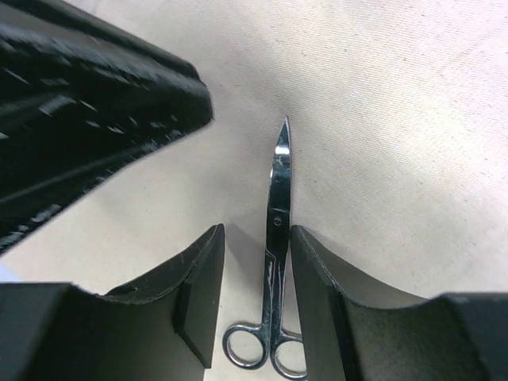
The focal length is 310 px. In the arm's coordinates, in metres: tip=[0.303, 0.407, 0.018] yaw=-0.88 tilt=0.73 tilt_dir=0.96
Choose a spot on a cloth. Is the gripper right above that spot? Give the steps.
Cloth: pixel (389, 87)
Going straight down, the gripper lands at: (258, 231)
Gap right in the picture: about 0.054 m
Gap up in the picture: about 0.064 m
Picture right, in the arm's axes = (cos(yaw), sin(yaw)) = (cos(-0.88), sin(-0.88)) = (0.637, -0.771)
Picture up, in the arm's axes = (-sin(yaw), cos(yaw)) = (0.771, 0.637)
Move = gap right * picture right + gap up * picture up = 0.054 * (0.637, -0.771) + 0.064 * (0.771, 0.637) = (0.084, -0.001) m
New position = tip + move = (0.303, 0.407) + (0.084, -0.001) = (0.387, 0.406) m
Distance to move = sqrt(0.084^2 + (-0.001)^2) = 0.084 m
Lined up (within 0.02 m)? 0.084 >= 0.02, so no
